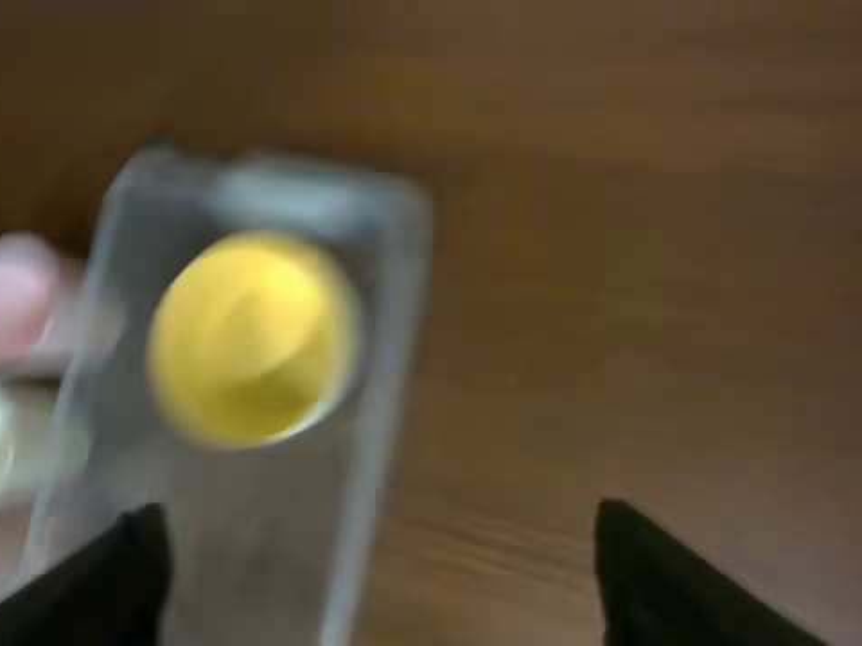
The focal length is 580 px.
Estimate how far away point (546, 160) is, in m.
0.383
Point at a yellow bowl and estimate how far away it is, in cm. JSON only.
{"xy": [252, 338], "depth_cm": 39.0}
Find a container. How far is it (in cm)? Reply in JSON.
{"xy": [379, 341], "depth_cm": 39.4}
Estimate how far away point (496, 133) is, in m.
0.394
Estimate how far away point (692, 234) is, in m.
0.353
